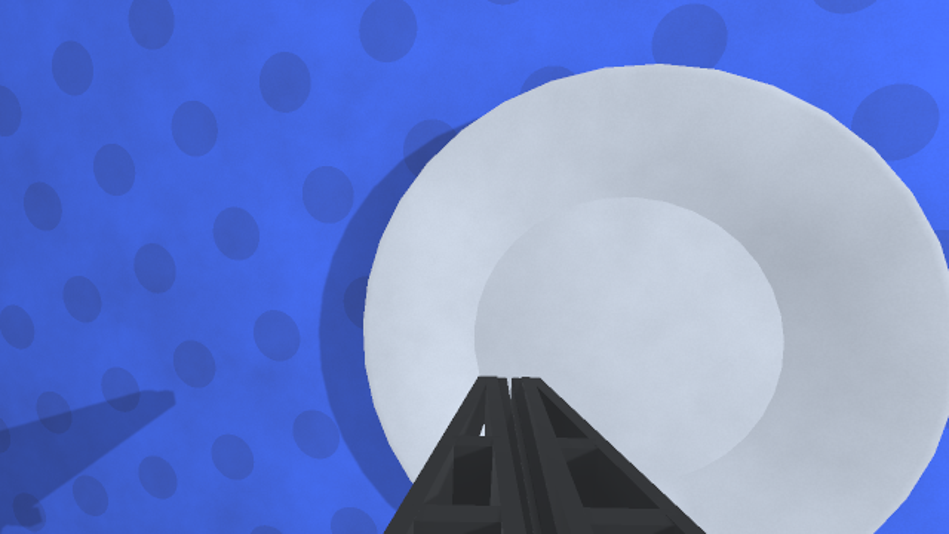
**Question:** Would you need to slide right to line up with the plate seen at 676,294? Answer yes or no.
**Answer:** yes

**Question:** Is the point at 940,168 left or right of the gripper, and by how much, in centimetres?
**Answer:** right by 17.0 cm

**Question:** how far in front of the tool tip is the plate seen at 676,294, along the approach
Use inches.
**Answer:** around 4.0 in

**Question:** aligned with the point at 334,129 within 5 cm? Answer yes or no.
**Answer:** no

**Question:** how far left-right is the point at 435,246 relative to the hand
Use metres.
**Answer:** left by 0.023 m

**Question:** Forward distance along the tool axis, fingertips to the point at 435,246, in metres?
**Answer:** around 0.117 m

